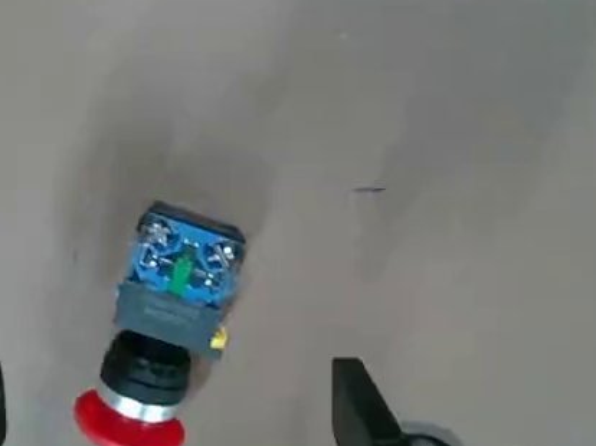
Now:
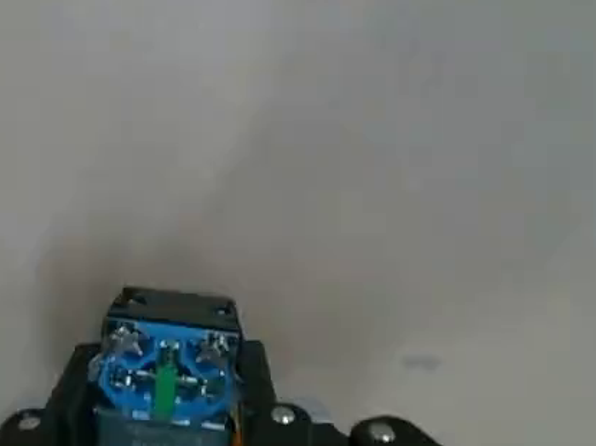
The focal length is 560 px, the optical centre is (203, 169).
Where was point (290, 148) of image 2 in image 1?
[236, 19]
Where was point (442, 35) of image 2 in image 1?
out of view
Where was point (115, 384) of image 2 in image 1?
moved
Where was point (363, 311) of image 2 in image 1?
[318, 146]
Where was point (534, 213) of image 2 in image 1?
[449, 43]
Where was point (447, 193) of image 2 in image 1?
[372, 37]
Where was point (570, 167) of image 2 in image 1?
[474, 0]
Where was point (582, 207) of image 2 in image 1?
[489, 33]
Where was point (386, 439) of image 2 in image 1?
on the gripper
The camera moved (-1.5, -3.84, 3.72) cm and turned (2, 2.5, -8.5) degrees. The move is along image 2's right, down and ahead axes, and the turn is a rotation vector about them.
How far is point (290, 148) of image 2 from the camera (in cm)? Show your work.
Match in image 1: (236, 19)
Lens distortion: small
With the camera's turn undone = (236, 19) rotated by (-2, -2.5, 8.5) degrees = (232, 45)
Parallax in y = 45 - 148 = -103 px
Pixels from centre = 45 - 169 = -124 px
Depth = (focal length * move down - pixels from centre * move ahead) / parallax = (560 * (-3.84) - (-124) * 3.72) / (-103) = (-2150.4 - (-461.28)) / (-103) = -1689.12 / (-103) = 16.4 cm
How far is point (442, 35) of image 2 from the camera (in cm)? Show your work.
Match in image 1: out of view, so can't triangulate
Depth by eye ≈ 16.1 cm
